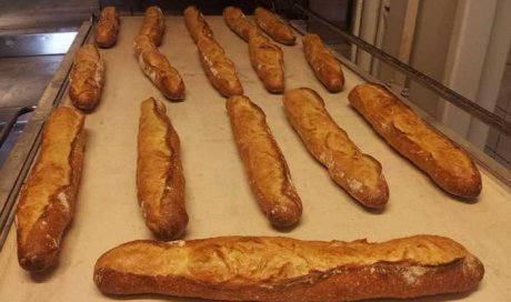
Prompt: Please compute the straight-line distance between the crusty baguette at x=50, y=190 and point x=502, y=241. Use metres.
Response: 0.73 m

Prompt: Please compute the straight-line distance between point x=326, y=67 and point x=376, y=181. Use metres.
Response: 0.53 m

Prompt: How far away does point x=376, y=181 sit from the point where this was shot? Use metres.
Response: 1.27 m

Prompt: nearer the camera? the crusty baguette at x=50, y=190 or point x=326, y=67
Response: The crusty baguette at x=50, y=190

